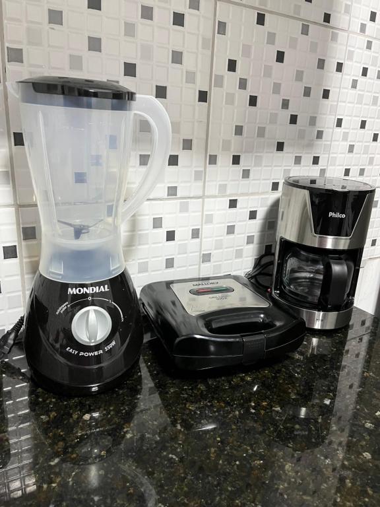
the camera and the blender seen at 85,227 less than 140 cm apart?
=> yep
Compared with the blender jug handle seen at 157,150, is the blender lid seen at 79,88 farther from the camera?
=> nope
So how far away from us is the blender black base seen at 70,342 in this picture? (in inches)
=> The camera is 29.5 in from the blender black base seen at 70,342.
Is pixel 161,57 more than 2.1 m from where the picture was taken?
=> nope
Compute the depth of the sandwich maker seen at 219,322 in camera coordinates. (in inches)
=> Its depth is about 33.0 in.
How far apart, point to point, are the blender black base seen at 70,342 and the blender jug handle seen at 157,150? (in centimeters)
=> About 24.9 cm.
